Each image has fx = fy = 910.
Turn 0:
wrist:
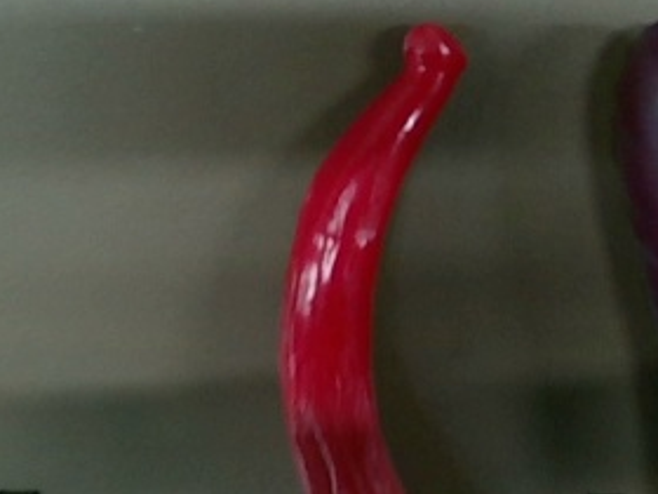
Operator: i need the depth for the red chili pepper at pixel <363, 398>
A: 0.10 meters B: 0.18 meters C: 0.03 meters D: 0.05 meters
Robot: B: 0.18 meters
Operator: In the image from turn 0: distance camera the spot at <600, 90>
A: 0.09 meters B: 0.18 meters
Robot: B: 0.18 meters
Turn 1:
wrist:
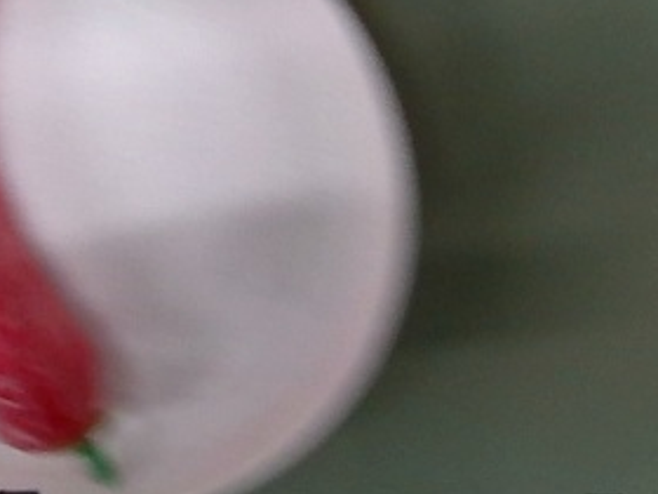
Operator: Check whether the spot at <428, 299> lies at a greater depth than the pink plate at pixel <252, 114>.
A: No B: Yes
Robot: B: Yes
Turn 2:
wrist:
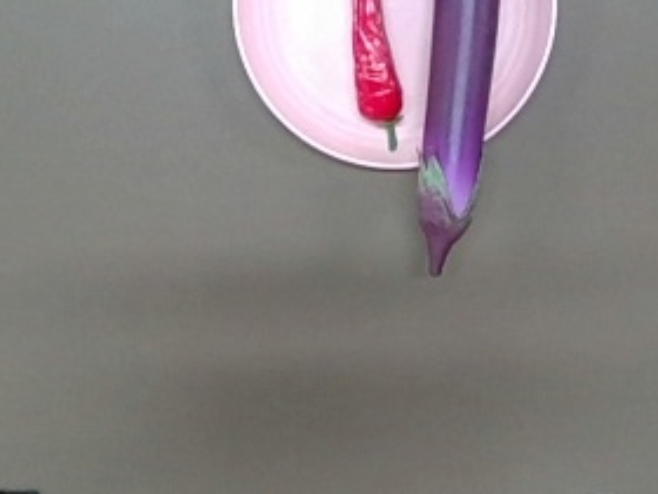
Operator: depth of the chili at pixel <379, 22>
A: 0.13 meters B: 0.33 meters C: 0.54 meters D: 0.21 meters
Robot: C: 0.54 meters
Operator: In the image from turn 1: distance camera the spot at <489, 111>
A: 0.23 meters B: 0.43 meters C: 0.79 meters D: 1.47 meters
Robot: A: 0.23 meters
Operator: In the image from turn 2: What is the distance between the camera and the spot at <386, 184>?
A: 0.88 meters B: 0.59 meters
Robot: B: 0.59 meters
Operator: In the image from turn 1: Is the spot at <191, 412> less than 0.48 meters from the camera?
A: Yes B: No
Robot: A: Yes
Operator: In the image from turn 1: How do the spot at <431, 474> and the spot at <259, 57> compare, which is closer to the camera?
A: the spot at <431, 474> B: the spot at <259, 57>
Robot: B: the spot at <259, 57>
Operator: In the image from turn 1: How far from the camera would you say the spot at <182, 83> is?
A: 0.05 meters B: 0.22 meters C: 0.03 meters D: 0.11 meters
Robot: B: 0.22 meters
